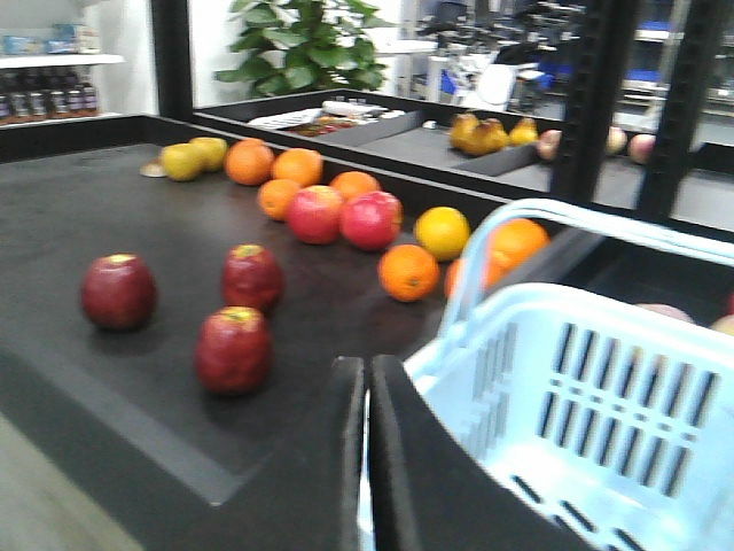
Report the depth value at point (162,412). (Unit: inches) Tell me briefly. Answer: From the viewpoint of this photo, point (162,412) is 20.2 in away.
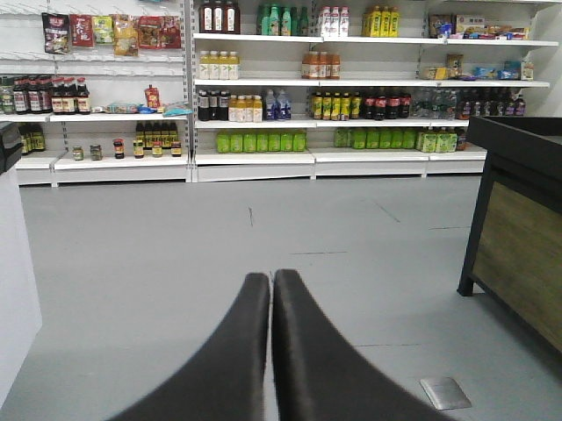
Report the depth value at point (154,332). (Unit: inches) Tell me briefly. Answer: From the viewpoint of this photo, point (154,332) is 60.1 in away.
